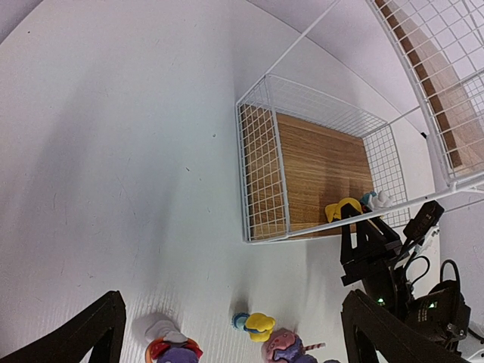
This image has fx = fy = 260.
Q1. What advance is still needed to bring the fingertips level with the yellow toy at (x=333, y=209)?
A1. 9.5 inches

Q2. What lateral offset do the fingertips have to make up to be aligned with the yellow toy at (x=333, y=209)?
A2. right by 5.7 inches

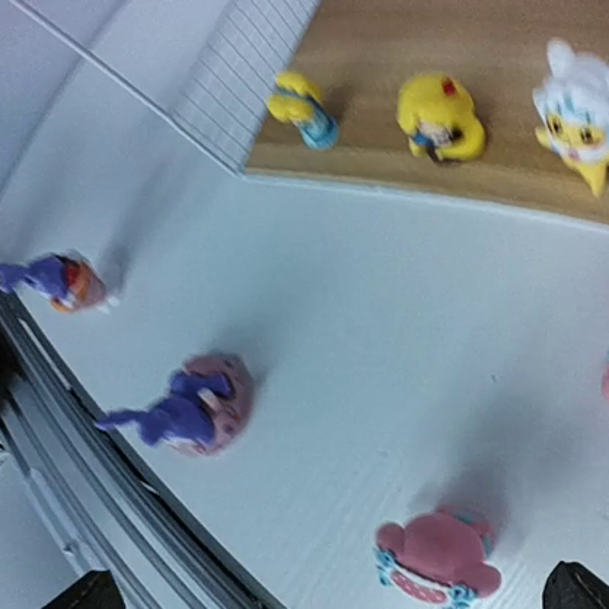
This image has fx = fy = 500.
Q3. What advance is still needed to bring the fingertips level with the purple plastic bunny at (x=188, y=418)?
A3. 6.4 inches

Q4. What lateral offset do the fingertips have to make up to be aligned with the yellow toy at (x=295, y=102)?
A4. left by 0.8 inches

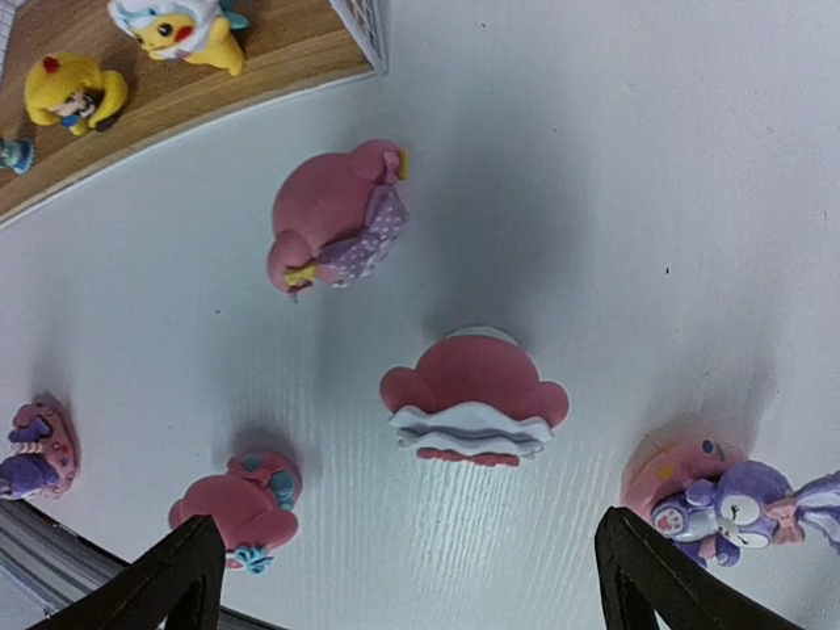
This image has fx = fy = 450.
Q5. What advance is still needed to bring the fingertips level with the small yellowish toy at (x=185, y=29)?
A5. 4.3 inches

Q6. What lateral offset do the fingertips have to make up to be aligned with the yellow toy at (x=76, y=95)?
A6. left by 6.0 inches

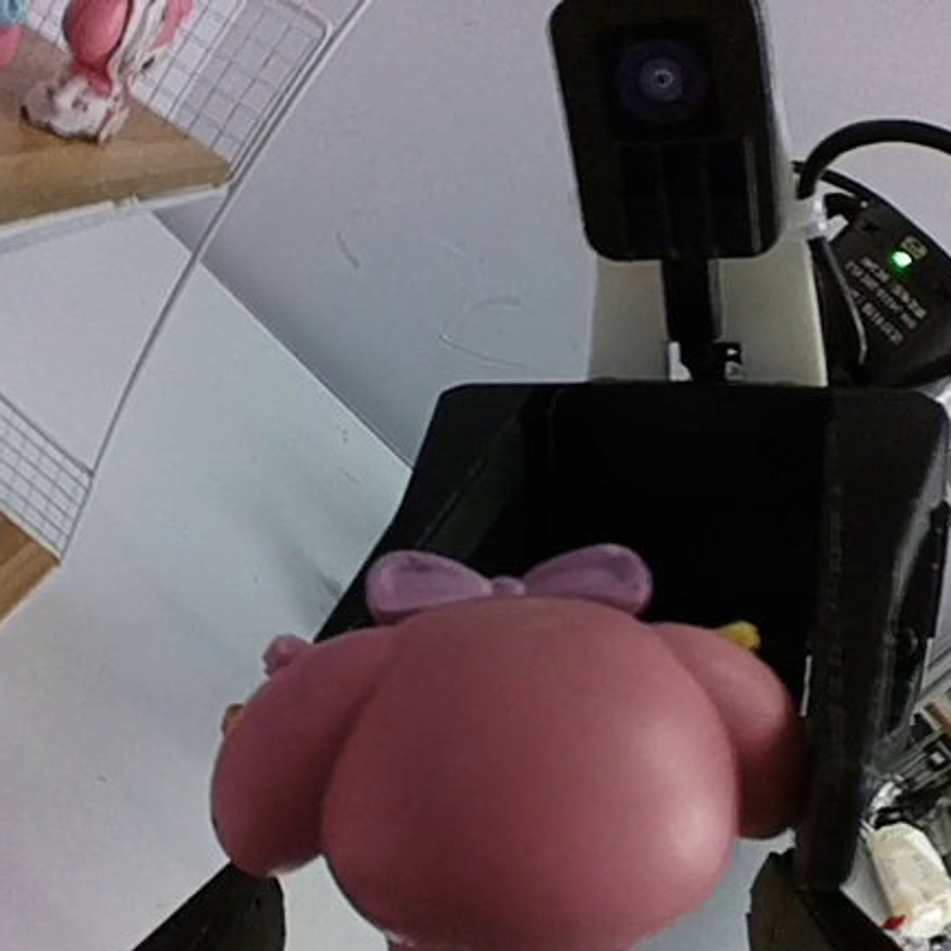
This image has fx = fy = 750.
Q7. What advance is still needed to bring the fingertips level with the pink-and-white toy at (x=119, y=38)?
A7. 5.9 inches

Q8. What lateral offset do the fingertips have to make up to be aligned with the pink-and-white toy at (x=119, y=38)?
A8. left by 4.7 inches

